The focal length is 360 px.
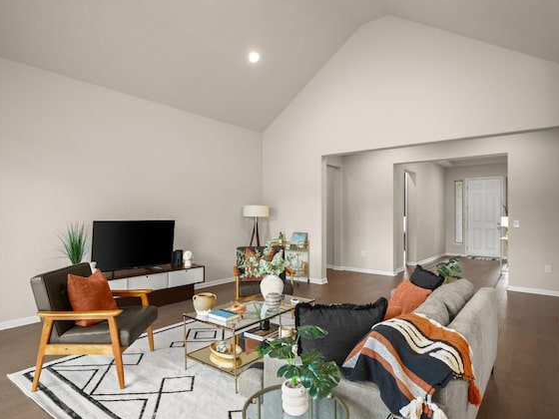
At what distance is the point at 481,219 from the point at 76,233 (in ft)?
32.3

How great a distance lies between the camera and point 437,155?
281 inches

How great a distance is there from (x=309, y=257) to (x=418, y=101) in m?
3.26

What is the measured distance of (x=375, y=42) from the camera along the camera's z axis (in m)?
5.89

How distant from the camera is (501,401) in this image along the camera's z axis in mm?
2573

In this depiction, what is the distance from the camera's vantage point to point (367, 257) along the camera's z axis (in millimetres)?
7890

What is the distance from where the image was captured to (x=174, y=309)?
4.90m

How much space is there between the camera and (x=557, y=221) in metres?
5.78

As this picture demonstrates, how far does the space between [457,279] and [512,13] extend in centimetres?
292

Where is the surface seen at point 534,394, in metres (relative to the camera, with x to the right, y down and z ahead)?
(1.88, 1.37, 2.66)

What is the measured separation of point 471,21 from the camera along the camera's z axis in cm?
442

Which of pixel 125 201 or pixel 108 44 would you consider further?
pixel 125 201

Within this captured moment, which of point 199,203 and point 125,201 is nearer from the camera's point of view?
point 125,201

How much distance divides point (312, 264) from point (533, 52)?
4525mm

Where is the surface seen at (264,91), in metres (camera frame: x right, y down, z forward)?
(-0.27, -2.09, 6.43)

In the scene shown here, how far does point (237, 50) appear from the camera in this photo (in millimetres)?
5382

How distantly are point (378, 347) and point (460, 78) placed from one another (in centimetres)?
481

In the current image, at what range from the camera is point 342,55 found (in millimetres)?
6267

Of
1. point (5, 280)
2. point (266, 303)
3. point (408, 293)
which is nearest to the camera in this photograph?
point (408, 293)

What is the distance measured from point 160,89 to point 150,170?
4.00 ft

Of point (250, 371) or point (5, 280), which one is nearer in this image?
point (250, 371)

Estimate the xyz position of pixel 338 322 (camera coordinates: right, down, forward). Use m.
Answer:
(0.29, 0.55, 1.76)

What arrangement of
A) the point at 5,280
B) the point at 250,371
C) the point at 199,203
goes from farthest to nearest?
1. the point at 199,203
2. the point at 5,280
3. the point at 250,371
